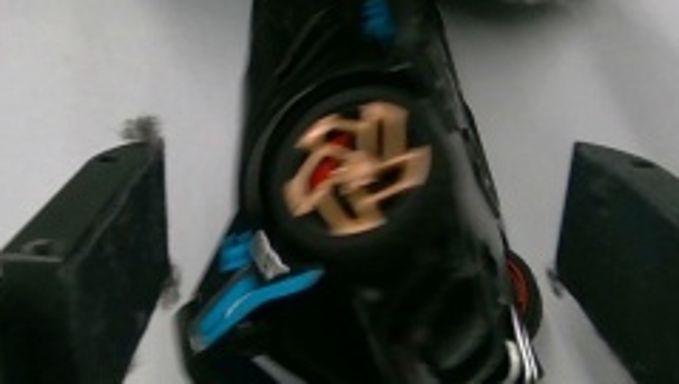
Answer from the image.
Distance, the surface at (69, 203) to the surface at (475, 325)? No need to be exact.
5 centimeters
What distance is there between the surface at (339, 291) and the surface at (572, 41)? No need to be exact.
12 centimeters
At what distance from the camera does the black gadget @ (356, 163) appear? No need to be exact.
8 centimeters
